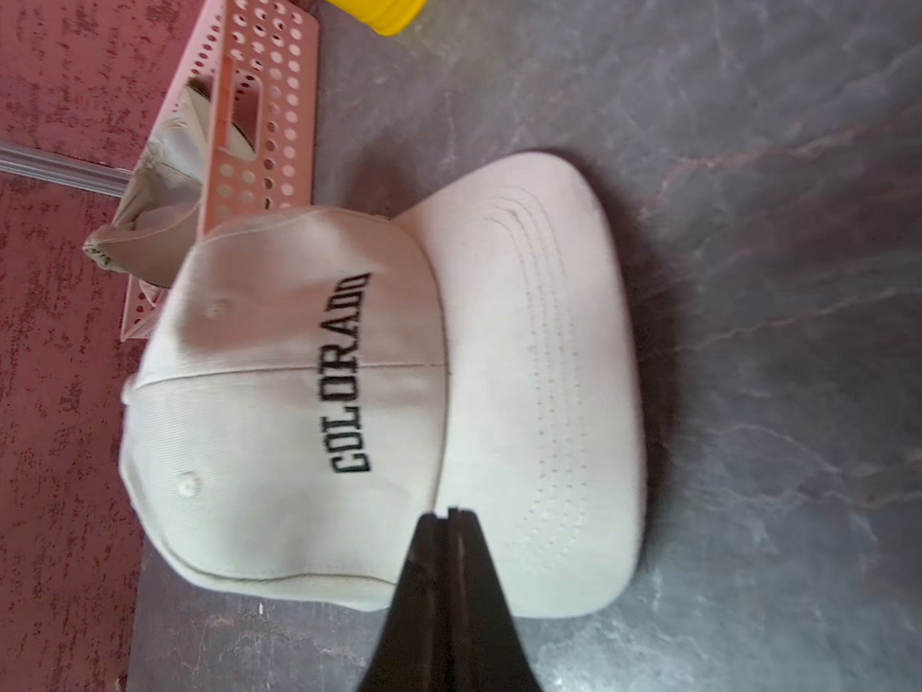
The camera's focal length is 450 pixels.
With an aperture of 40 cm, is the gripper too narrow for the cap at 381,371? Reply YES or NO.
NO

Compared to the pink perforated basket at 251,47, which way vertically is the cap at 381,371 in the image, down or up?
down

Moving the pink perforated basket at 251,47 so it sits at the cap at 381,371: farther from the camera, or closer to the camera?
closer

